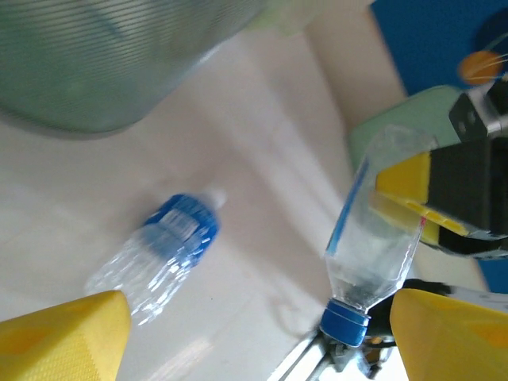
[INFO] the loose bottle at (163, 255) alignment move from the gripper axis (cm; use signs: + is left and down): 8.3, 9.8
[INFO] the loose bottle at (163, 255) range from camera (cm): 27.4
